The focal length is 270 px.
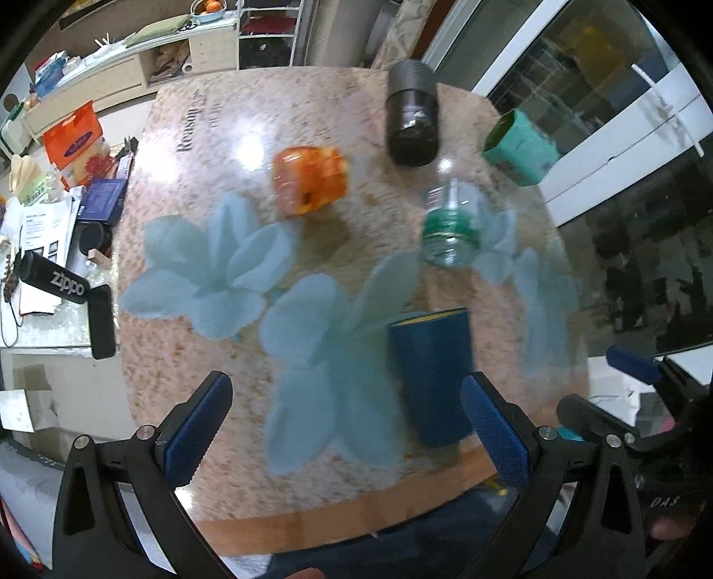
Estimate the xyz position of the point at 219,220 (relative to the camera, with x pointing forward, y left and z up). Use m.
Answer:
(0.253, 0.136, 0.079)

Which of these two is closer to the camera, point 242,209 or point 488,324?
point 242,209

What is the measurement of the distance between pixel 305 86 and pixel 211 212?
0.26 metres

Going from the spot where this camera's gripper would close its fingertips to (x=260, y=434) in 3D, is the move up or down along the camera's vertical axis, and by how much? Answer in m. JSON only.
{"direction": "down", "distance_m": 0.092}

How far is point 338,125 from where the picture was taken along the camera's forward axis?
31.6 cm

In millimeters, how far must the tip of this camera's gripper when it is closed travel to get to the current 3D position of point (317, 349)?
125

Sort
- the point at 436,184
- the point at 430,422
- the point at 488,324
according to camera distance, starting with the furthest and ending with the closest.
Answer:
1. the point at 436,184
2. the point at 488,324
3. the point at 430,422

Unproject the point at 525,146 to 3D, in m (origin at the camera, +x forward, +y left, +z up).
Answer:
(0.302, -0.260, 0.224)

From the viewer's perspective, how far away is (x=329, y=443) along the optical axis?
0.23m

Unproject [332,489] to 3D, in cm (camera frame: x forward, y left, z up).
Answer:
(22.2, 1.9, -19.1)

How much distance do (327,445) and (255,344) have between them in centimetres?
11.8

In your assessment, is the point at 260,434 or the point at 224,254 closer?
the point at 260,434

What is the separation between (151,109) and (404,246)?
0.43 m

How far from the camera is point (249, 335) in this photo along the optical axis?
238 millimetres

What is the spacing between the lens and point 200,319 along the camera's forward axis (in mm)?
229

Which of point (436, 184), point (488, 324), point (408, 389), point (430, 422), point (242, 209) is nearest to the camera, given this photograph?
point (430, 422)

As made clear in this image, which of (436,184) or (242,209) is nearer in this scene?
(242,209)

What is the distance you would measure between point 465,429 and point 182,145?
0.45 metres

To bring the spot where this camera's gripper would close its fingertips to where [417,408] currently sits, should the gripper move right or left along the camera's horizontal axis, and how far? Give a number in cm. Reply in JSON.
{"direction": "right", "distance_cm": 5.9}

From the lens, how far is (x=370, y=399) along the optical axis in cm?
25.2

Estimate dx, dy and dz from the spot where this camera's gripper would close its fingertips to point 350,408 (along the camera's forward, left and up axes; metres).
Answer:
(0.115, 0.000, -0.072)

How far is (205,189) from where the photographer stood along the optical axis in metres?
0.26

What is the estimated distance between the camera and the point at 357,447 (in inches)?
9.37

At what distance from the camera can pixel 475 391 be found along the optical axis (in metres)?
0.10

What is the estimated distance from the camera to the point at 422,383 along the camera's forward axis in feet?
0.71

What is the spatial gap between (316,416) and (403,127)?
320 millimetres

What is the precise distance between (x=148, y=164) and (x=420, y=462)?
18.71 inches
